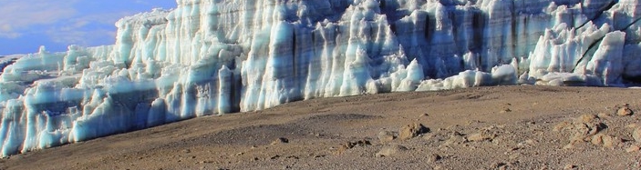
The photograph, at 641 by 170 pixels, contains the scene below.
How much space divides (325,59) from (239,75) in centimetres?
228

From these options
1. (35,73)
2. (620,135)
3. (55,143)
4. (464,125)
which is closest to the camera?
(620,135)

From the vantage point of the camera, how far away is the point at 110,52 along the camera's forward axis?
31.0 m

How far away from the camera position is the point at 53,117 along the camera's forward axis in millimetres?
25215

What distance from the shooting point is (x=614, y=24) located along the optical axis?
29.1m

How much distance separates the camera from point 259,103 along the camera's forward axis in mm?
26800

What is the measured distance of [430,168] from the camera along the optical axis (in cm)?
1623

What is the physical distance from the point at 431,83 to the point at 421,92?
469 millimetres

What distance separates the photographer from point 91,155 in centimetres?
2253

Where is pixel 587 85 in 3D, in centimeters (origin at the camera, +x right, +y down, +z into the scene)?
(698, 0, 2750)

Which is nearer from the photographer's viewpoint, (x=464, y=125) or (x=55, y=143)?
(x=464, y=125)

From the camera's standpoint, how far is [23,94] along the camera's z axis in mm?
27213

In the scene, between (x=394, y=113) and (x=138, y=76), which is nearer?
(x=394, y=113)

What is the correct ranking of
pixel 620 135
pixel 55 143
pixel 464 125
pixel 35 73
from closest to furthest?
pixel 620 135
pixel 464 125
pixel 55 143
pixel 35 73

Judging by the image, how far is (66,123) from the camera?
2539 cm

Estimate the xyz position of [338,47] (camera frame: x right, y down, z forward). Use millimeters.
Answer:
(470, -965, 27095)

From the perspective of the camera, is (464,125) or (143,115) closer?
(464,125)

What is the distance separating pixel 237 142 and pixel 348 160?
4.48 m

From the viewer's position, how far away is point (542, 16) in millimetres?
28716

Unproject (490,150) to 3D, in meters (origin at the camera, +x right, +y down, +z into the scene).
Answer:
(2.77, 1.07, 17.20)

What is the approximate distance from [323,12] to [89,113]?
6.65 meters

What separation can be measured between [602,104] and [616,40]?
6249 mm

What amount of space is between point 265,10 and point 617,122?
11.6 meters
